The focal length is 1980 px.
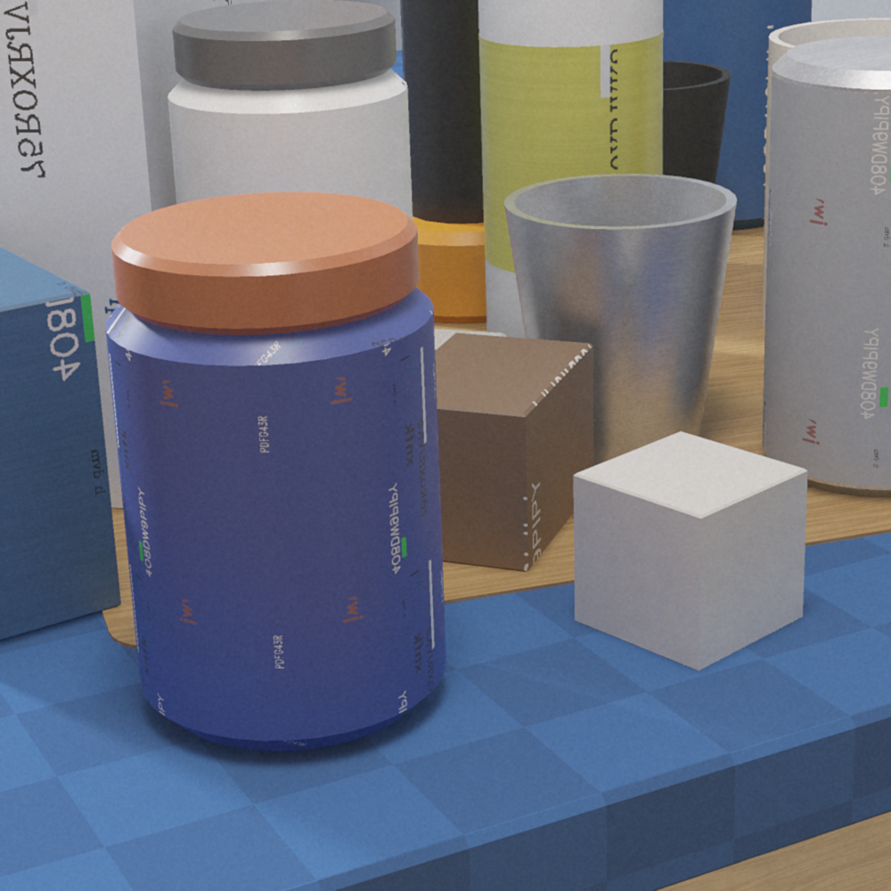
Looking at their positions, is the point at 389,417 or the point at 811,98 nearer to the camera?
the point at 389,417

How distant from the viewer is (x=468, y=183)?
0.73 m

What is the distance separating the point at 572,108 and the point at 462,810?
281 mm

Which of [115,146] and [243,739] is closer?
[243,739]

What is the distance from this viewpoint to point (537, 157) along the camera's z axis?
0.63 m

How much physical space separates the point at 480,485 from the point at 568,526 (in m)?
0.04

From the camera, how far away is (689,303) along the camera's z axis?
57.1cm

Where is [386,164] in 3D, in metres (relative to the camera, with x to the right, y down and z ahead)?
(-0.016, -0.074, 0.522)

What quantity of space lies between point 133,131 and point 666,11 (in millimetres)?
351

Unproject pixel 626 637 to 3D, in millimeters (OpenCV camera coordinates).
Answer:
(45, 47, 487)

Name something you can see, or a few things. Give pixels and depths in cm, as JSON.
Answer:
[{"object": "cup", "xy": [627, 291], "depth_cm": 56.3}, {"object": "box", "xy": [510, 444], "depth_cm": 51.4}]

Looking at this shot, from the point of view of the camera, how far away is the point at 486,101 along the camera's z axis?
64.6cm

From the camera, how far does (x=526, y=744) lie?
1.451 ft

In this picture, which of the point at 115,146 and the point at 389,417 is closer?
the point at 389,417

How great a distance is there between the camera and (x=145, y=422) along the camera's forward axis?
0.42 m

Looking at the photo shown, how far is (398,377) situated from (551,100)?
23.3 centimetres

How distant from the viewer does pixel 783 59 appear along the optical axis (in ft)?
1.81

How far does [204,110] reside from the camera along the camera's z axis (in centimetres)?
51.0
